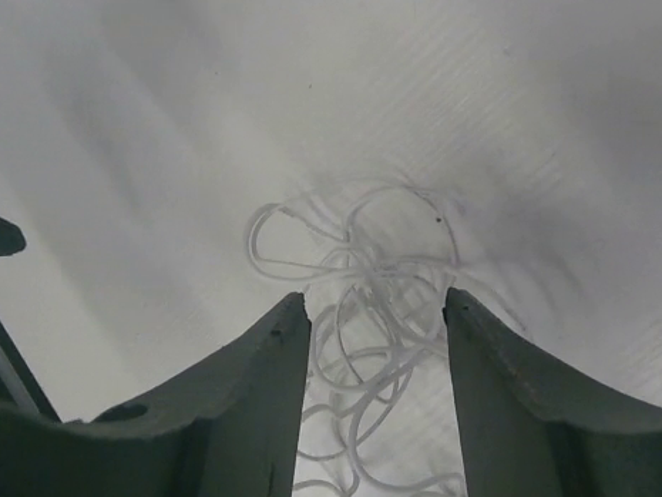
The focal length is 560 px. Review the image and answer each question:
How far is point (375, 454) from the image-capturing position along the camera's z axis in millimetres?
239

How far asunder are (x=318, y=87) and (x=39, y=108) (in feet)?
0.552

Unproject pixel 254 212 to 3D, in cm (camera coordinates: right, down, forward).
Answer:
(-3.4, -1.6, 25.4)

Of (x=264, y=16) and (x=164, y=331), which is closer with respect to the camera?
(x=264, y=16)

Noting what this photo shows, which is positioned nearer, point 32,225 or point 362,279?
point 362,279

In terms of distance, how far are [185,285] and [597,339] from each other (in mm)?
186

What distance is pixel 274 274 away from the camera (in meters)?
0.252

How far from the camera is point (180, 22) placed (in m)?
0.262

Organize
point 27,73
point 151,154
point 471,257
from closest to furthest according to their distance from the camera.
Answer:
point 471,257, point 151,154, point 27,73

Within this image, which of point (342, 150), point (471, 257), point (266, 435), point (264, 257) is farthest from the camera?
point (264, 257)

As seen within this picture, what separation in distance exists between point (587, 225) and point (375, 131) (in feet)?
0.294

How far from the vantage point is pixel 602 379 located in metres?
0.193

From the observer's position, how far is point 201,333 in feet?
0.901

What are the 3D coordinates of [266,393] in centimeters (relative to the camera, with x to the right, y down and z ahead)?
(-1.1, 2.5, 9.9)

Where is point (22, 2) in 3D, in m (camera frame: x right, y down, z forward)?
(-0.164, -0.131, 0.307)

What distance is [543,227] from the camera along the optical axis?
198 millimetres

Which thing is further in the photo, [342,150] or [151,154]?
[151,154]

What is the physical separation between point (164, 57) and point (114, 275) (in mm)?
113

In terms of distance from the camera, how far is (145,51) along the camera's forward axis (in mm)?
273

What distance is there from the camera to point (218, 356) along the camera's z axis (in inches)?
4.08

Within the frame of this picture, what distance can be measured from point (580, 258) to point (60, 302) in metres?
0.268

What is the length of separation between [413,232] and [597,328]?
0.253ft

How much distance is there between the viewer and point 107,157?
29.0cm
